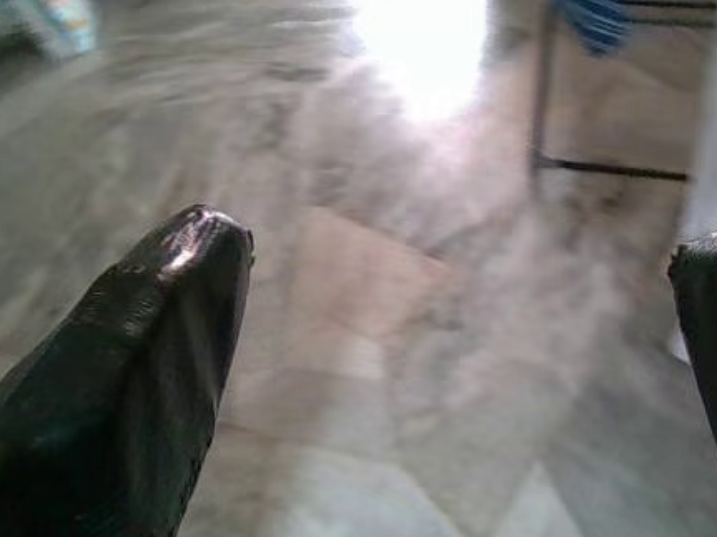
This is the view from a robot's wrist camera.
quick q: the surface at 428,213 under 22 inches from the cam?
no
distance camera the surface at 674,479
Tell me briefly.
Close to 33.9 inches.
I need to know: is the surface at 456,527 nearer the camera than the surface at 421,346 is?
yes
I need to know if the surface at 416,451 is closer than 80 inches to the camera.
yes
Tell me how far into the scene the surface at 400,396 sits, measured from the camera. Tell me briefly.
About 39.3 inches.
In this picture, how far from the camera is the surface at 217,263? Answer in a sentence.
It's about 3.4 inches away.
